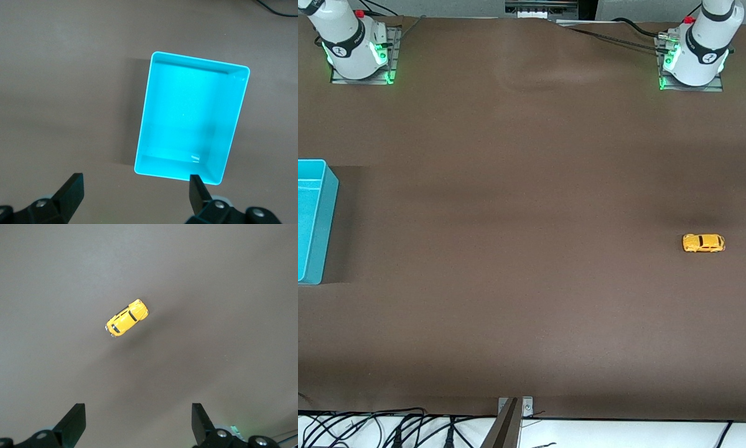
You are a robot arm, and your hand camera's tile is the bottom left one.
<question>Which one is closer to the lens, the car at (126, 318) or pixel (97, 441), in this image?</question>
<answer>Pretty sure it's the car at (126, 318).</answer>
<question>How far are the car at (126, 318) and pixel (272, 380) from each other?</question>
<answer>Close to 49.2 cm.</answer>
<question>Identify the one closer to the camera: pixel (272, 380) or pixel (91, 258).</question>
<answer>Pixel (91, 258) is closer to the camera.</answer>
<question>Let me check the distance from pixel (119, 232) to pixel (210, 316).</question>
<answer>About 29.5 cm, straight-line.</answer>
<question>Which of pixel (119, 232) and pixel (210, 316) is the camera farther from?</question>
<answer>Pixel (210, 316) is deeper.</answer>
